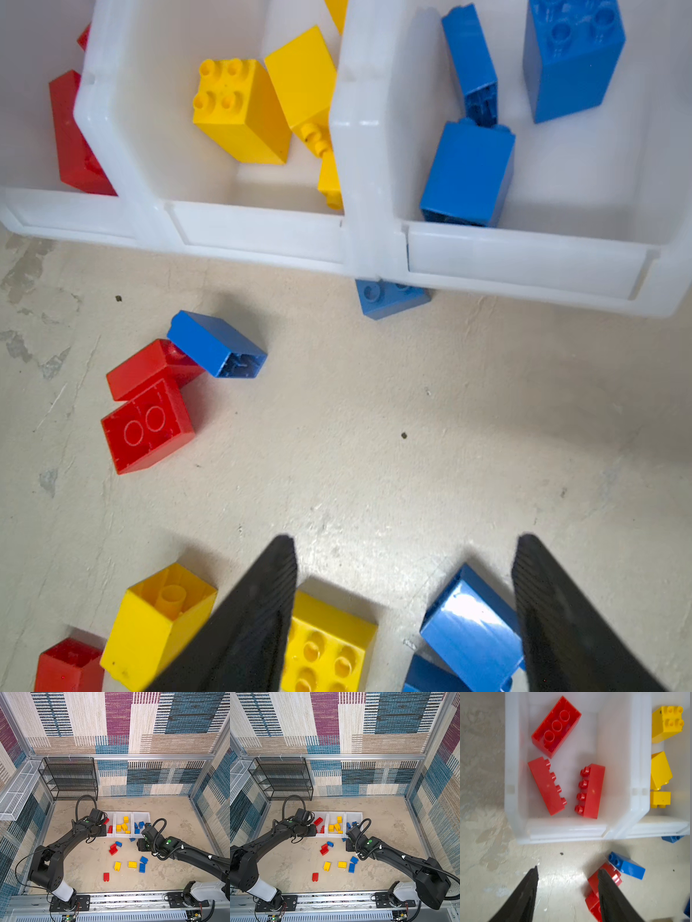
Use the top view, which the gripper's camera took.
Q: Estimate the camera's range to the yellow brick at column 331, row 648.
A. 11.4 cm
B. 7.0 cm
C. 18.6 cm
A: C. 18.6 cm
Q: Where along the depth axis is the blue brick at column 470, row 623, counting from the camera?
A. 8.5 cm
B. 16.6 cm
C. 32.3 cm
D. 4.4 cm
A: B. 16.6 cm
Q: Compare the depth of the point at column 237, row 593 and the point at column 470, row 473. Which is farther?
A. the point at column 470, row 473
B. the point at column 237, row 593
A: A. the point at column 470, row 473
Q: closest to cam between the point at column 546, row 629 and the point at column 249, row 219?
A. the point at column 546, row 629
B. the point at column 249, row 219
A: A. the point at column 546, row 629
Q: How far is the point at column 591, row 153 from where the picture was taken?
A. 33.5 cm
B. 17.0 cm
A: B. 17.0 cm
